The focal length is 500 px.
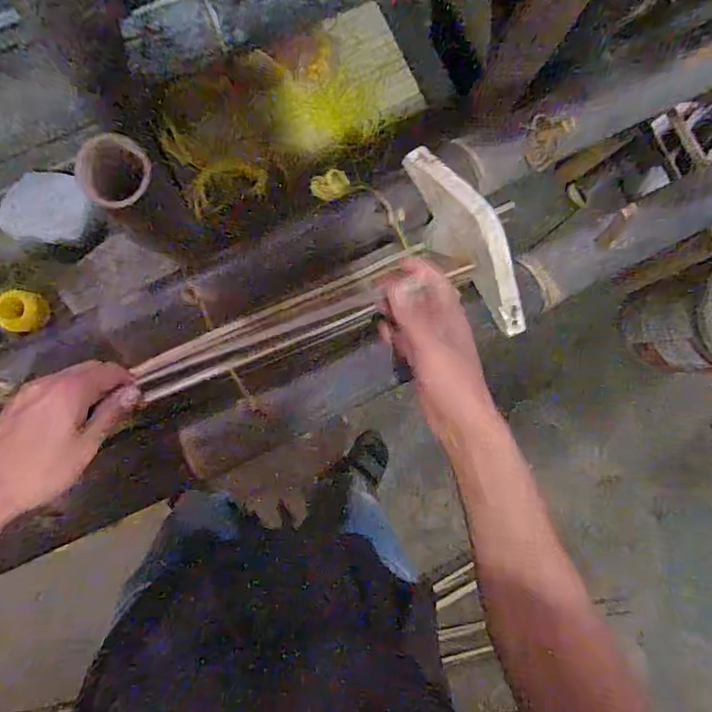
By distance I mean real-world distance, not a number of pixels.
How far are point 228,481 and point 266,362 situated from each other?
0.368 feet

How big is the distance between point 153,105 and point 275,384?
16.37 inches

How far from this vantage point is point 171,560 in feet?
1.373

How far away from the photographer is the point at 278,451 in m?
0.459

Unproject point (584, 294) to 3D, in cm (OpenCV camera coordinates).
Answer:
(22.8, -6.1, 49.7)

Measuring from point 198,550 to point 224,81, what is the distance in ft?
1.948

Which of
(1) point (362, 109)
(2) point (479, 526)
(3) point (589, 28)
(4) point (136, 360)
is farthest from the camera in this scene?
(1) point (362, 109)

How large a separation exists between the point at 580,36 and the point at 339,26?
374mm

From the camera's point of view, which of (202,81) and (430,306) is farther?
(202,81)

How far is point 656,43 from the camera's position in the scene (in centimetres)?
70.4

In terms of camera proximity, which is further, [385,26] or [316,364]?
[385,26]

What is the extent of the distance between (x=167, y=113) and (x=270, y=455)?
47.8cm

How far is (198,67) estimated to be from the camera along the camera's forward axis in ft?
2.086

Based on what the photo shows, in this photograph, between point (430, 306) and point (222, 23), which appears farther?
point (222, 23)

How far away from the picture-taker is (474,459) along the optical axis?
349 mm

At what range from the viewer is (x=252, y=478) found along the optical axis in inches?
17.87

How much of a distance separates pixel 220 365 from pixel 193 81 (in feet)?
1.366

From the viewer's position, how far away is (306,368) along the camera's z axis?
18.19 inches

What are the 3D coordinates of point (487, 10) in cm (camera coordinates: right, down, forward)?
(20.3, -53.4, 77.1)

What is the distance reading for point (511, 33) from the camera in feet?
2.481

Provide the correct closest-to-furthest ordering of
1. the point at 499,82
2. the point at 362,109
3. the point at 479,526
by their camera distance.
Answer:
1. the point at 479,526
2. the point at 499,82
3. the point at 362,109

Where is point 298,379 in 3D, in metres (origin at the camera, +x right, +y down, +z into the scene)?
(-0.053, 0.022, 0.463)

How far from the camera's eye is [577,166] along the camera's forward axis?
1.720 feet
